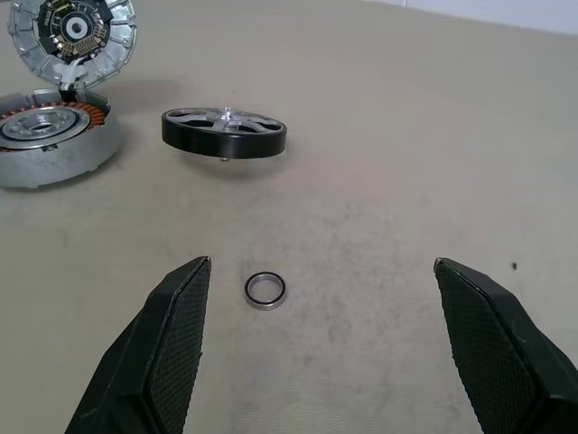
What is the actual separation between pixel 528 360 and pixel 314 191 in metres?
0.154

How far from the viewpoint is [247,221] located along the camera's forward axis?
190 millimetres

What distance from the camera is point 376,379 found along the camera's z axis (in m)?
0.126

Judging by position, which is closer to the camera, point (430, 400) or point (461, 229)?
point (430, 400)

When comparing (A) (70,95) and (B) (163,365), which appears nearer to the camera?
(B) (163,365)

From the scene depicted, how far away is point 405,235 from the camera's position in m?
0.182

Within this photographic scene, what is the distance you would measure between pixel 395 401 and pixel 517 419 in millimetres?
61

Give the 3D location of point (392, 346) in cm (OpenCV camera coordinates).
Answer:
(4.2, 5.2, 13.5)

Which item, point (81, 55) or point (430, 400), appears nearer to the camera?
point (430, 400)

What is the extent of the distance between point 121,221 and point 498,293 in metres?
0.177

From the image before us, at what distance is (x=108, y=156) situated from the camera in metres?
0.229

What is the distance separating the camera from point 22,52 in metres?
0.259

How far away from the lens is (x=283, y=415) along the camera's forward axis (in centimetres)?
11.8

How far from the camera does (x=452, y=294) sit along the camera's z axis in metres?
0.091

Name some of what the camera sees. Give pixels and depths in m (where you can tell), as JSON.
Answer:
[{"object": "small metal ring", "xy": [250, 290]}, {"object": "rotor", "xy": [224, 132], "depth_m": 0.198}]

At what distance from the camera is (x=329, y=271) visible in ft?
0.540

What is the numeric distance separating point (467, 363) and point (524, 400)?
20mm

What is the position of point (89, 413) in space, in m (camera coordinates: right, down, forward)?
(-0.031, 0.032, 0.056)
